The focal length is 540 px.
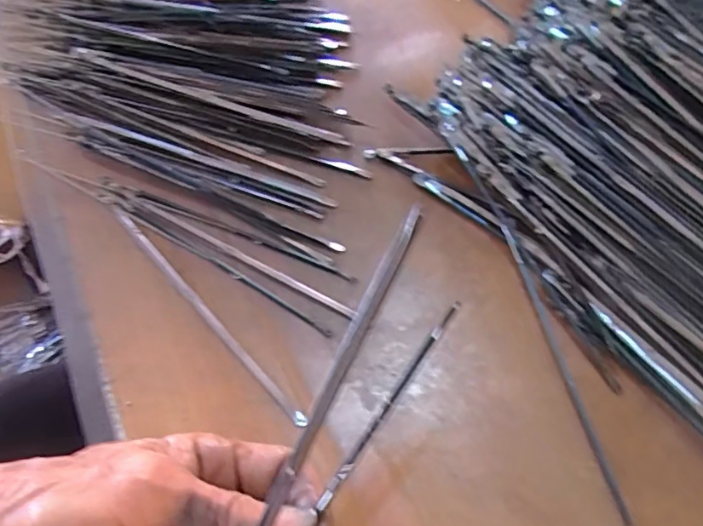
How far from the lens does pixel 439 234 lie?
309mm

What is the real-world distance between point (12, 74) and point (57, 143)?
7.5cm

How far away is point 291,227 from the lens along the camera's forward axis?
317mm

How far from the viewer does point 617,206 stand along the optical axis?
0.914 ft

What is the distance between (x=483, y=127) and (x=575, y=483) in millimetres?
191

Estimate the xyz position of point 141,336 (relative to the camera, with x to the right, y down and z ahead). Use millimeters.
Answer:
(-112, 39, 290)

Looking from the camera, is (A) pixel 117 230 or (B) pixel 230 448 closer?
(B) pixel 230 448

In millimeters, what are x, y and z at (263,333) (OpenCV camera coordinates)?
(-46, 37, 285)

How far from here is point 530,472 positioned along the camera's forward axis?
9.72 inches

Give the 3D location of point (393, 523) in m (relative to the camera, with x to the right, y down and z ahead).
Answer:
(0.019, 0.117, 0.239)

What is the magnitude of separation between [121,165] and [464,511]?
27.9cm

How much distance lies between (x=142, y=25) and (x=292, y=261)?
0.728ft

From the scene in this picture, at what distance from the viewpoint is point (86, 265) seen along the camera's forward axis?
0.31m

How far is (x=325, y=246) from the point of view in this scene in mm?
307

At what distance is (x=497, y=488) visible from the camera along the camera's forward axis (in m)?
0.24

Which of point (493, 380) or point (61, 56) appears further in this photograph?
point (61, 56)

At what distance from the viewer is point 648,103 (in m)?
0.29

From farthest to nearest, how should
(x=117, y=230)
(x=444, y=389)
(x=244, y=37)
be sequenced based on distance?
(x=244, y=37), (x=117, y=230), (x=444, y=389)

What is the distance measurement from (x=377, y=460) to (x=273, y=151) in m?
0.20

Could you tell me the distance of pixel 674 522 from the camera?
23.2 cm

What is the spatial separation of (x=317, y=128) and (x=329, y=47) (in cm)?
8.0

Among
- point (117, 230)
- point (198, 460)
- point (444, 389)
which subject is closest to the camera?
point (198, 460)

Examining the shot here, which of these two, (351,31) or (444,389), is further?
(351,31)
